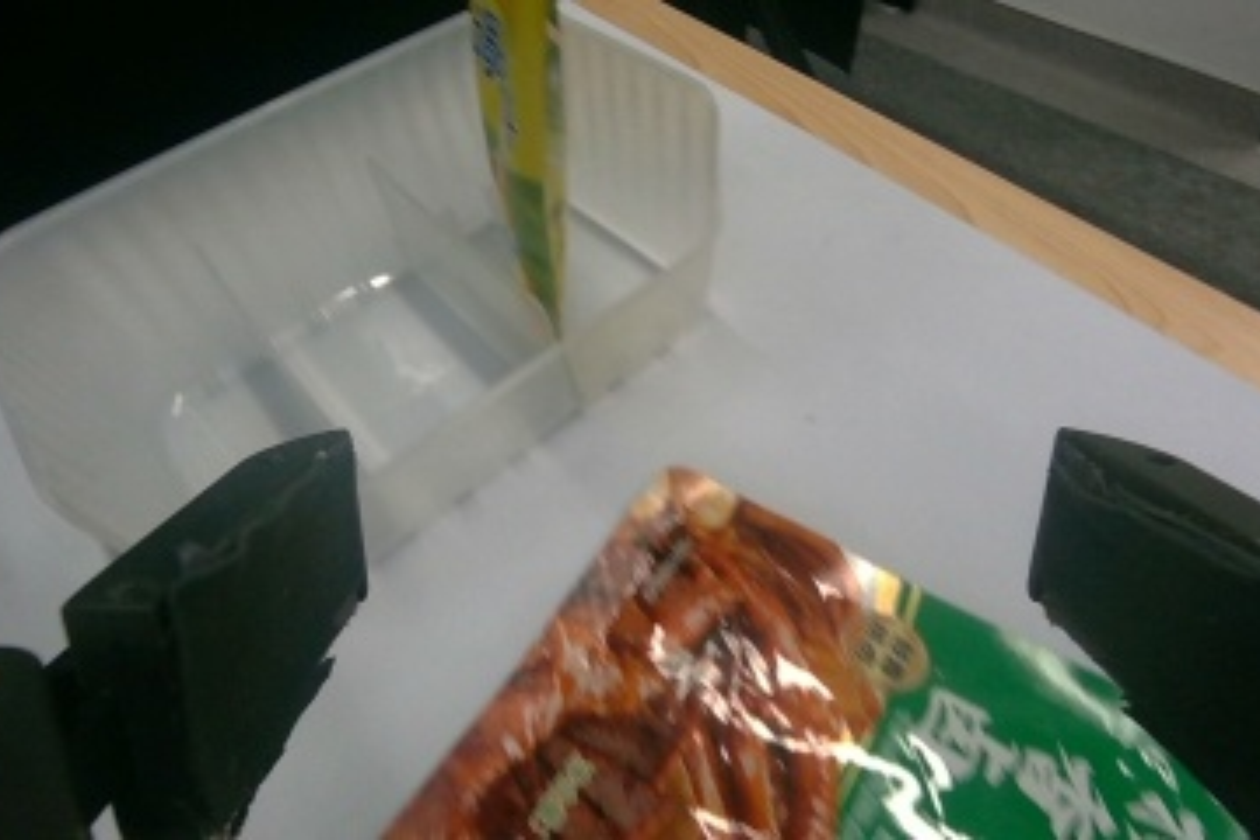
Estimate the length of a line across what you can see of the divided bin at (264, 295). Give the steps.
Actual span ≈ 23.5 cm
Opposite edges: (28, 471), (715, 140)
Span in the image = √((715 − 28)² + (471 − 140)²) = 763 px
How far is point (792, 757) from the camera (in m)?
0.21
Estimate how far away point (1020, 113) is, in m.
1.46
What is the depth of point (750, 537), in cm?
25.5
